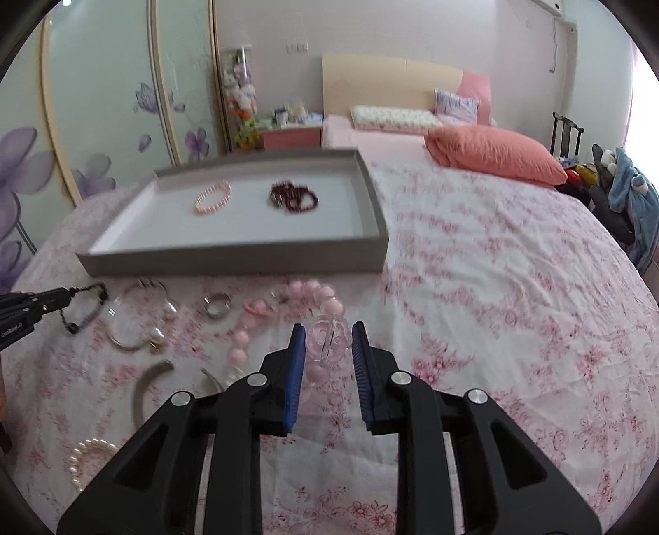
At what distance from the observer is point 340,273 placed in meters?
0.19

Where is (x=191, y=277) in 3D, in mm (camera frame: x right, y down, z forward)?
(-116, 9, 193)

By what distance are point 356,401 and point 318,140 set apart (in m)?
1.85

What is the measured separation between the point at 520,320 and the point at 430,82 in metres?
2.17

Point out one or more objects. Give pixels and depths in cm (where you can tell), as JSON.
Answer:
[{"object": "tray", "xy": [235, 259], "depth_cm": 17.9}, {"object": "pink bead bracelet", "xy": [315, 291]}, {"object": "orange pillow", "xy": [494, 154], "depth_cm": 84.8}]

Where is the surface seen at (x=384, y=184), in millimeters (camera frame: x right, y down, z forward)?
(69, -105, 305)

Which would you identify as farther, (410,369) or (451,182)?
(451,182)

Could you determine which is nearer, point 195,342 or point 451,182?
point 195,342

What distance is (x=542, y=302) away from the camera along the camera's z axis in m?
0.16

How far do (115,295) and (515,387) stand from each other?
0.33 metres

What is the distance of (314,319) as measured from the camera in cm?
16.5

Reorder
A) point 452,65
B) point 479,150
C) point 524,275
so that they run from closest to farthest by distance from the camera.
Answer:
point 524,275 < point 479,150 < point 452,65

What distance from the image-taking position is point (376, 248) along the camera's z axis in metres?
0.18

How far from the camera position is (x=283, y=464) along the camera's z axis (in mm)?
98

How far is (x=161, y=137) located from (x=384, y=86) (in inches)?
64.35

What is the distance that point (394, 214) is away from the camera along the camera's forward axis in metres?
0.25

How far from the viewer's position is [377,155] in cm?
116.8

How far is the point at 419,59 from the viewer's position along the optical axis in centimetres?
143.7
